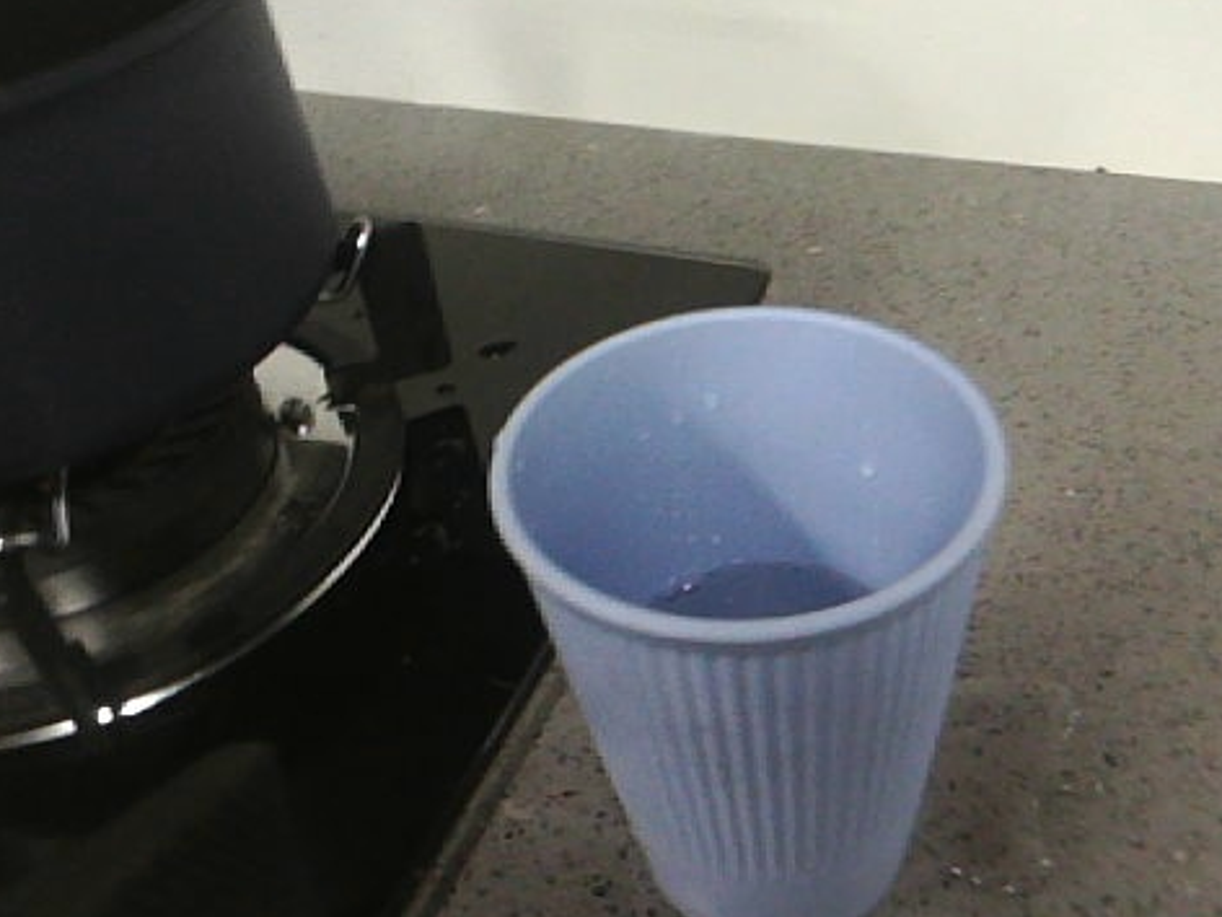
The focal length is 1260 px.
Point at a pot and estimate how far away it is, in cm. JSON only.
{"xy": [138, 208], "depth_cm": 24.7}
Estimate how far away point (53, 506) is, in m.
0.275
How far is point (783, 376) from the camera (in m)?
0.243
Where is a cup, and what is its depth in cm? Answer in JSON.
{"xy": [749, 501], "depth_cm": 25.7}
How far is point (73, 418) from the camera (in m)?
0.257
